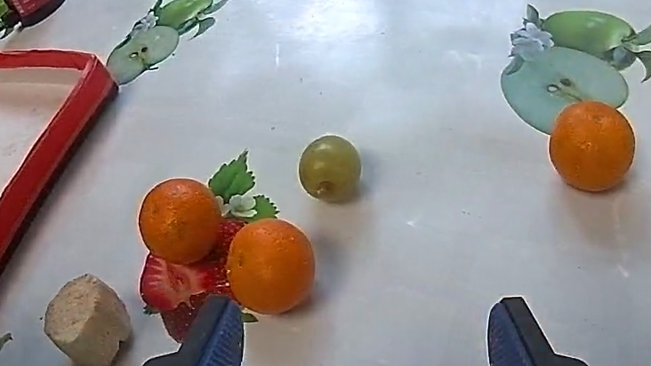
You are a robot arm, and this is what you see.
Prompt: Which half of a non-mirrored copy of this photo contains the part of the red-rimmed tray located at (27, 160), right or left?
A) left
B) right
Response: A

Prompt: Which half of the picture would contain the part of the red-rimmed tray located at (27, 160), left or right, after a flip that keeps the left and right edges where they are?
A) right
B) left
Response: B

